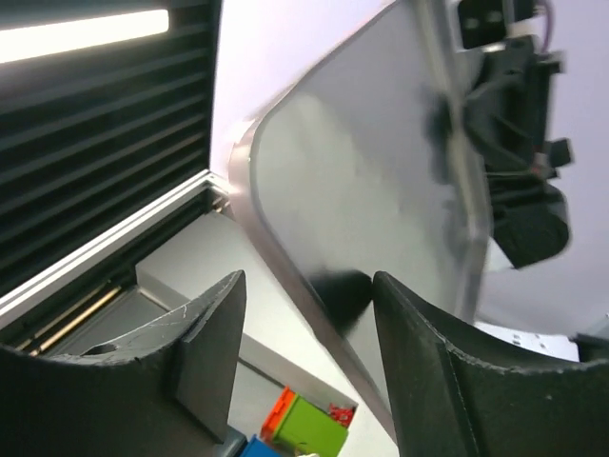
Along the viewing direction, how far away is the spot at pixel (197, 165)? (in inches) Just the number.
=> 127.0
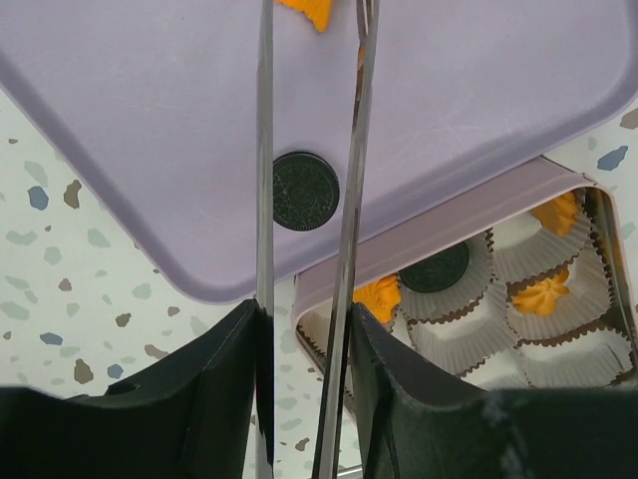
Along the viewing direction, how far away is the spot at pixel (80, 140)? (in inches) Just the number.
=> 8.7
